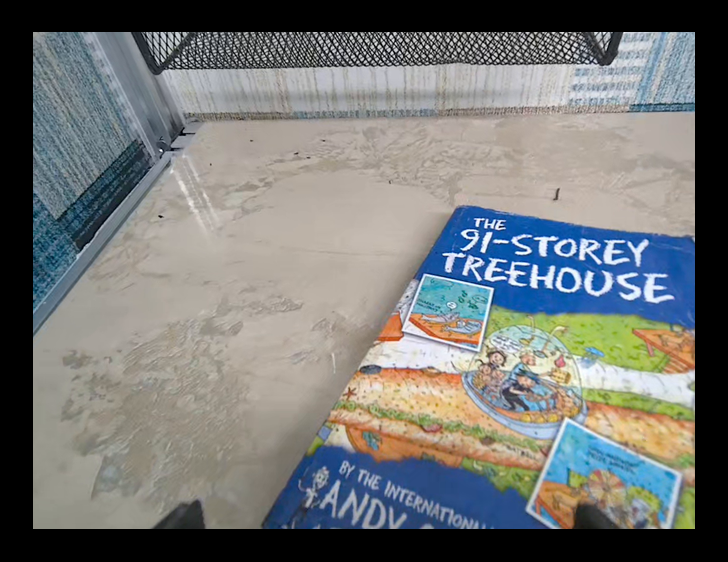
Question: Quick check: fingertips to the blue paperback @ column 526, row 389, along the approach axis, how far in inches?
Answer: 2.4 inches

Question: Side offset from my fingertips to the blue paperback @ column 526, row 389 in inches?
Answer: right 2.3 inches

